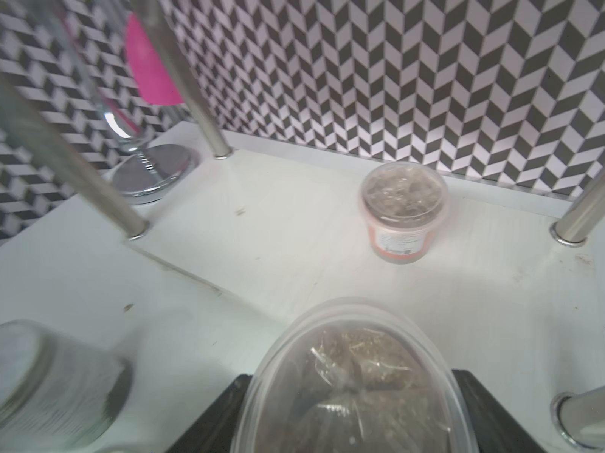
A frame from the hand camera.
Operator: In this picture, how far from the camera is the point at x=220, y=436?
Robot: ~7.4 cm
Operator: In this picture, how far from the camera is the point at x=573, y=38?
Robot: ~23.2 cm
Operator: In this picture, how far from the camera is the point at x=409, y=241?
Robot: ~20.7 cm
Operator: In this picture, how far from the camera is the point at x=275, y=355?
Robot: ~9.8 cm
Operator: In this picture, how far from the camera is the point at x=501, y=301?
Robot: ~19.4 cm
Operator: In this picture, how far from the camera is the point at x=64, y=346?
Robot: ~24.5 cm
